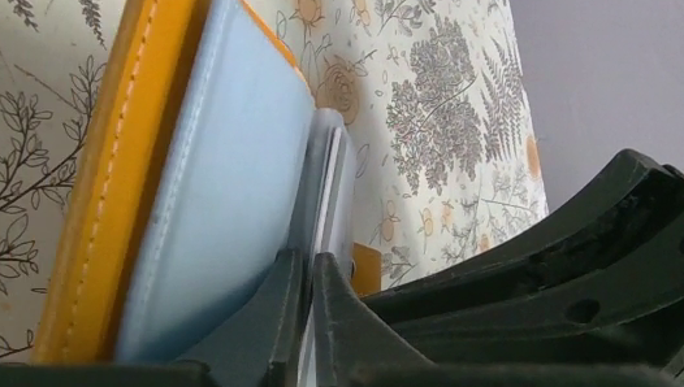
larger camera distance the point at x=226, y=57 or the point at x=47, y=0: The point at x=47, y=0
distance from camera to the point at x=255, y=37: 10 centimeters
the point at x=50, y=335–the point at x=47, y=0 distance: 9 centimeters
nearer of the point at x=116, y=20 and the point at x=5, y=164: The point at x=5, y=164
larger camera distance the point at x=50, y=335 or the point at x=277, y=73: The point at x=277, y=73
